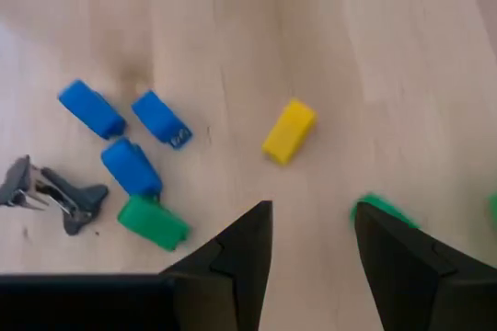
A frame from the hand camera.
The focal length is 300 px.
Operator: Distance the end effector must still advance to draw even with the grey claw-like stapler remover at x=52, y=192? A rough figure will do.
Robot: 7 cm.
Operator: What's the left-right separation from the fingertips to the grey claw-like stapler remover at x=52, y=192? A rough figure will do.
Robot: Left by 16 cm.
